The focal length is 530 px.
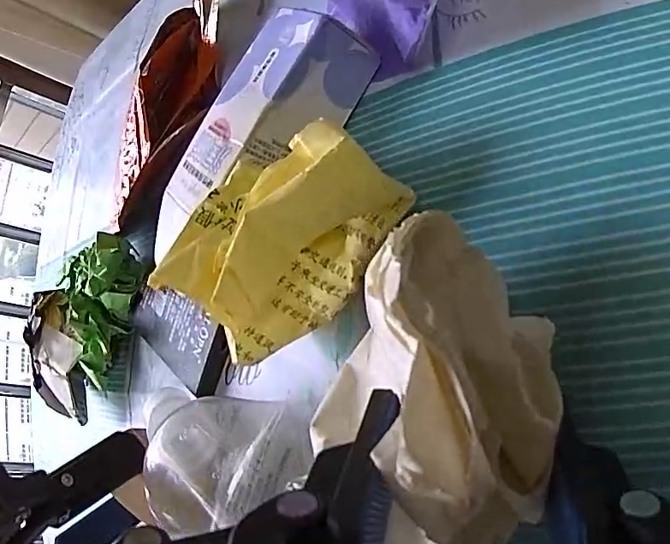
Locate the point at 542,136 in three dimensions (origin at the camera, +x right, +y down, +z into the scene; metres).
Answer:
(0.059, -0.040, 0.141)

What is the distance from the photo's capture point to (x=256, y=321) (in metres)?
0.163

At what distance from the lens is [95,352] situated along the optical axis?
0.245 meters

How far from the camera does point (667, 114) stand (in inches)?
4.53

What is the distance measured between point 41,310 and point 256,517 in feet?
0.901

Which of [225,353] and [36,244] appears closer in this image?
[225,353]

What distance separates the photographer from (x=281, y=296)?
162mm

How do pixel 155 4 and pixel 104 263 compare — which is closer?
pixel 104 263

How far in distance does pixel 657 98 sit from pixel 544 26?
0.048m

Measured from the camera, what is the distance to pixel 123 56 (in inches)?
16.56

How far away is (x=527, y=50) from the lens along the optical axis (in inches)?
5.84

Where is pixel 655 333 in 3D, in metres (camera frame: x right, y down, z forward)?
(0.078, 0.016, 0.110)

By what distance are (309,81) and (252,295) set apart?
0.256ft

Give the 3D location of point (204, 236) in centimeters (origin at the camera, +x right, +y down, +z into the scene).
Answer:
(-4.2, -1.1, 16.4)

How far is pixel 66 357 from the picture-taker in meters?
0.280

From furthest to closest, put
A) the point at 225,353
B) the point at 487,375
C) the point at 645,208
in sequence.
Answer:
the point at 225,353 > the point at 645,208 > the point at 487,375

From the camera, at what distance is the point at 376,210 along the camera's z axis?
0.155 meters

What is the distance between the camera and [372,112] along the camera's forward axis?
18.9 centimetres

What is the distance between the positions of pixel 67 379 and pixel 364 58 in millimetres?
239

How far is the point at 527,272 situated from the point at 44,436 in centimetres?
46.1

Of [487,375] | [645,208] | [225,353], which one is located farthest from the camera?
[225,353]

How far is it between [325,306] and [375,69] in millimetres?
91

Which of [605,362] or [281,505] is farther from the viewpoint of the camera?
[605,362]
